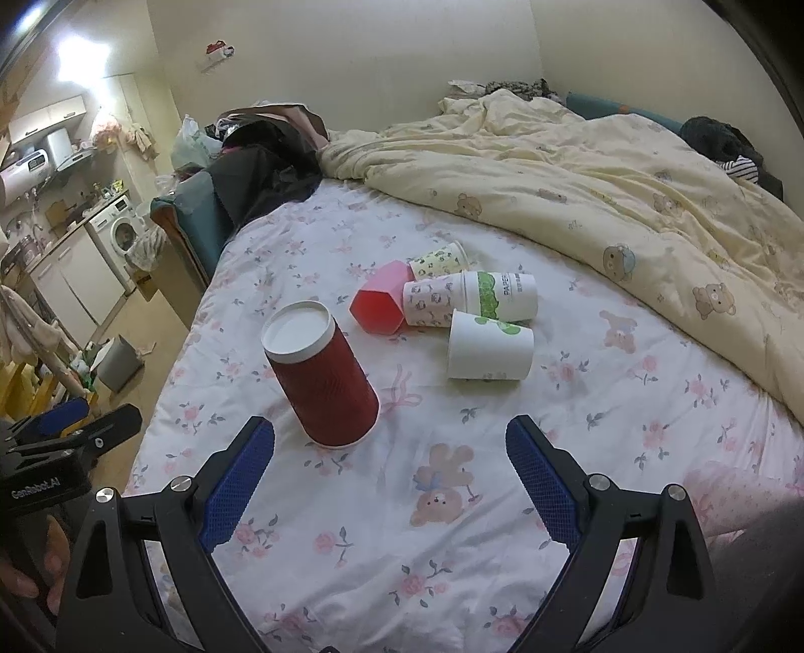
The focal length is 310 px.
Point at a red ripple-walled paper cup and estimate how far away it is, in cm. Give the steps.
Position in the image: (327, 389)
Opposite edges: (285, 394), (354, 355)
Span in pixels = sqrt((354 - 285)^2 + (394 - 355)^2) = 79 px
Real span ≈ 6.5 cm
Depth = focal length * real span / span in pixels = 310 * 6.5 / 79 = 25.5 cm
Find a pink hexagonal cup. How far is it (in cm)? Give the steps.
Position in the image: (375, 307)
Opposite edges: (358, 290), (402, 300)
Span in pixels = sqrt((402 - 358)^2 + (300 - 290)^2) = 45 px
Real span ≈ 5.3 cm
Depth = focal length * real span / span in pixels = 310 * 5.3 / 45 = 36.5 cm
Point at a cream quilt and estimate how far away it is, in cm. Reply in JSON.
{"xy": [615, 193], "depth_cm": 42.9}
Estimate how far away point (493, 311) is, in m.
0.326
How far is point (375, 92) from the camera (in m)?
1.237
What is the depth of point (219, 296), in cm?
50.7
